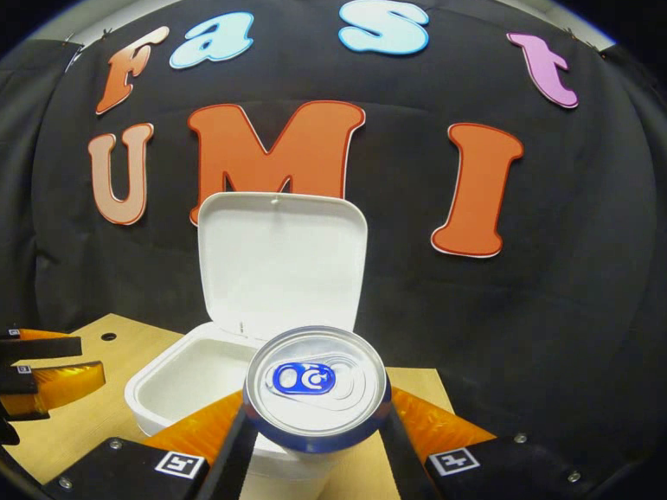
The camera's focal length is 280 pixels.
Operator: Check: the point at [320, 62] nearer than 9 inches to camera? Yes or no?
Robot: no
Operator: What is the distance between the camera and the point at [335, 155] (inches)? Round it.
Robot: 18
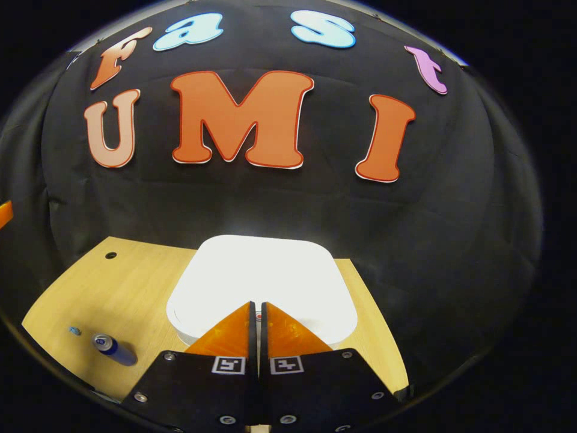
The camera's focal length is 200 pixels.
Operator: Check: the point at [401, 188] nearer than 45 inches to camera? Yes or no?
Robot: yes
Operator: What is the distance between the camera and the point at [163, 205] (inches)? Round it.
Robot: 21
